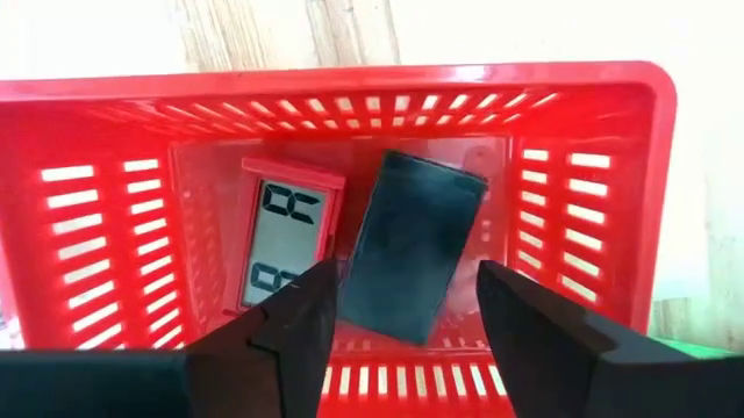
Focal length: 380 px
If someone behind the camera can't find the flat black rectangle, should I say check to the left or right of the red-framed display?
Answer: right
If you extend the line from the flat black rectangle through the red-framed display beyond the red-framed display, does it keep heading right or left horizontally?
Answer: left
